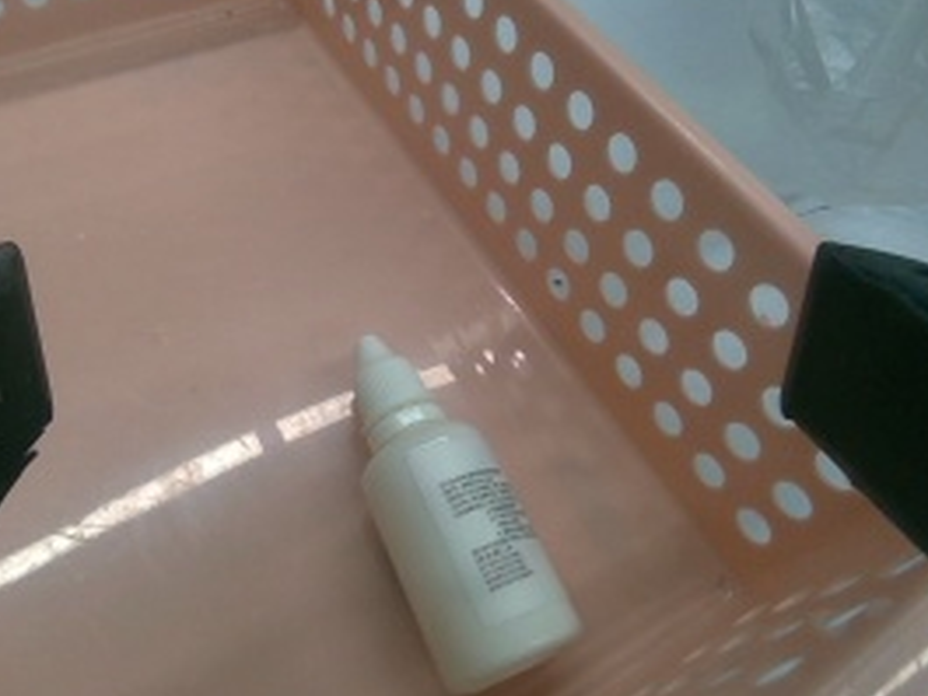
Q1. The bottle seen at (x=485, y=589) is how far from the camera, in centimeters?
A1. 14.9 centimeters

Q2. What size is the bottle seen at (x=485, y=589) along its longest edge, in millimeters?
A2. 81 millimeters

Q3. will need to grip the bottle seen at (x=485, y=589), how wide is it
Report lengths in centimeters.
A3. 3.0 centimeters

